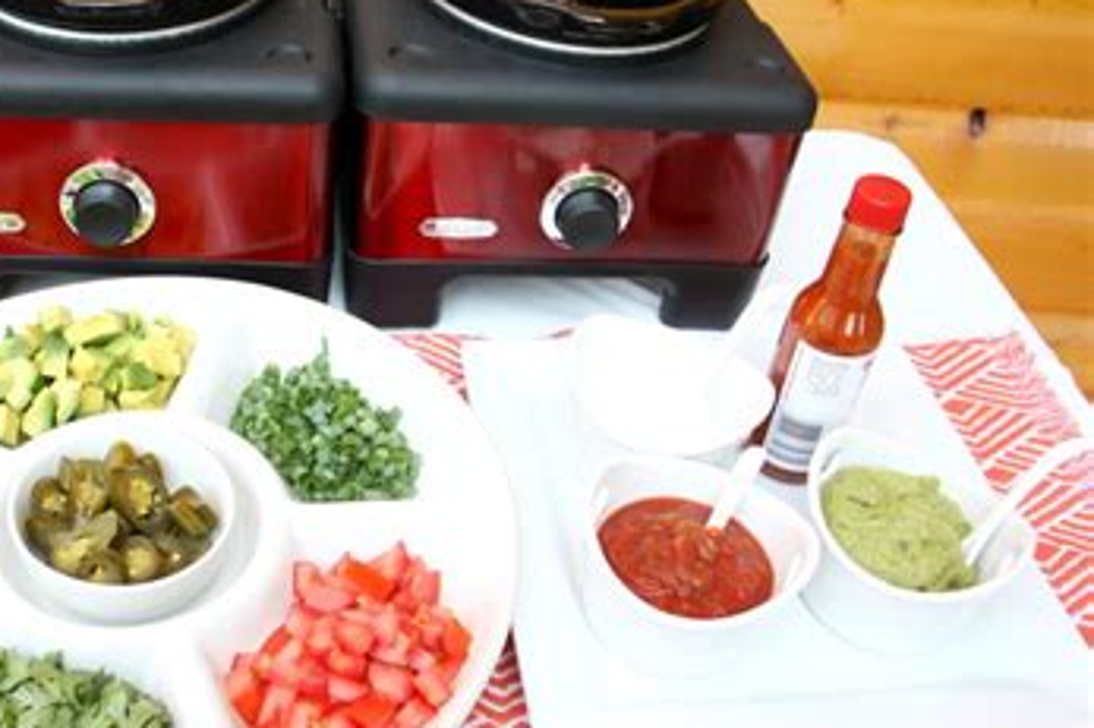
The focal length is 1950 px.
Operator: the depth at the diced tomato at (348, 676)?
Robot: 81.1 centimetres
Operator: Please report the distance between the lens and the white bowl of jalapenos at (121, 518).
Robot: 84.5 centimetres
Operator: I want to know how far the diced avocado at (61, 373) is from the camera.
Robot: 91.9 centimetres
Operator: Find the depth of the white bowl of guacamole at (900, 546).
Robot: 84.1 centimetres
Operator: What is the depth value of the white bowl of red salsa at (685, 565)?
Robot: 84.1 centimetres
